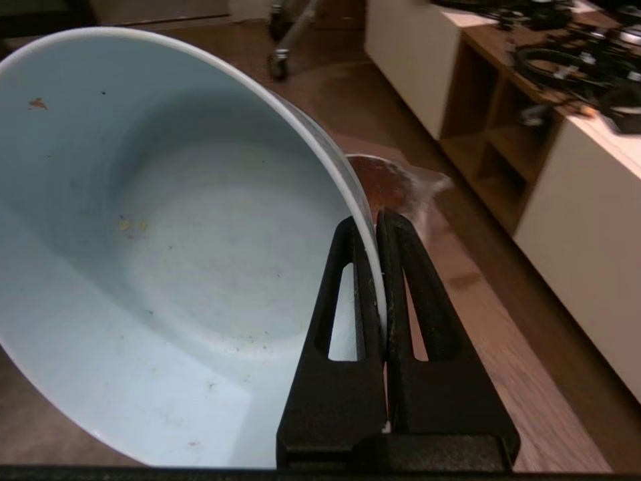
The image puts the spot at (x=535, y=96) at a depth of 761mm.
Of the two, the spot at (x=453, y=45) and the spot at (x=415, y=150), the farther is the spot at (x=415, y=150).
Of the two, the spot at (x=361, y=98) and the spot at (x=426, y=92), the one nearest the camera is the spot at (x=426, y=92).
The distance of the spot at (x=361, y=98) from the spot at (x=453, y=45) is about 606mm.
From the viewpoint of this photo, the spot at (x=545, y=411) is 787mm away.
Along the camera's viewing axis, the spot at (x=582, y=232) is 730mm out.
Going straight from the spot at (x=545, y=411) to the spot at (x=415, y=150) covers 851mm.
